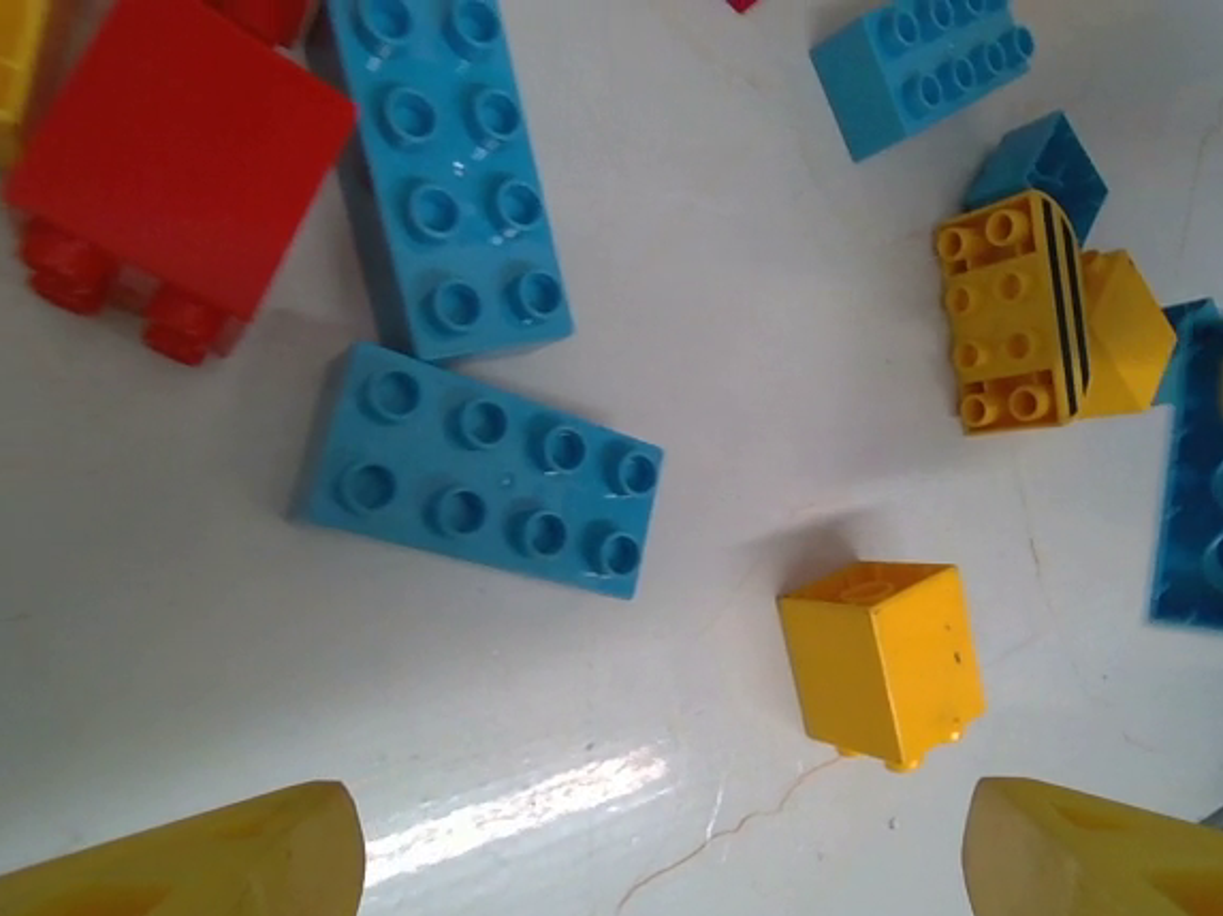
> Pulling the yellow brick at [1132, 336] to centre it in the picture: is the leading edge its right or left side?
Left
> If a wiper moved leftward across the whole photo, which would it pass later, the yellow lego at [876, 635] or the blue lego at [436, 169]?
The blue lego
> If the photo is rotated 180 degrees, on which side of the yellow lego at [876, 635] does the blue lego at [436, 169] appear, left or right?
Right
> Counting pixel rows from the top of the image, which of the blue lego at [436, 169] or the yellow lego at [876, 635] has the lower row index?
The blue lego
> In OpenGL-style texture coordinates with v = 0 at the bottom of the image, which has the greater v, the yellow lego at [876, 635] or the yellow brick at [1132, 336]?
The yellow brick
